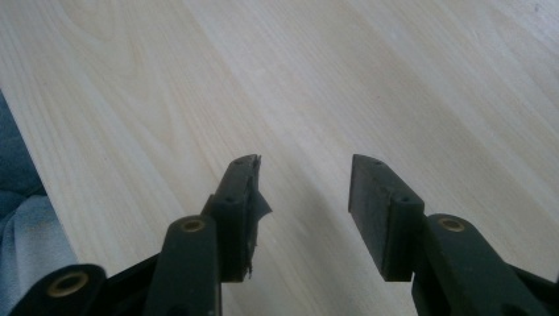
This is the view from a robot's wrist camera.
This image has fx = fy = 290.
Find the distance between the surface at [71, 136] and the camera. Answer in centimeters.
That's 15.0 centimeters.
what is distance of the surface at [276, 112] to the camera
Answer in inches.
Roughly 6.0 inches.
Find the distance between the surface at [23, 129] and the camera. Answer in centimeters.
Approximately 15.1 centimeters.
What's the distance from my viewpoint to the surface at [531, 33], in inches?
About 6.5 inches from the camera.
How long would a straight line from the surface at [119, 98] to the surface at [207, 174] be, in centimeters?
Looks like 6.6 centimeters.
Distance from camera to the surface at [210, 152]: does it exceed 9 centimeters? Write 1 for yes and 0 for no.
1
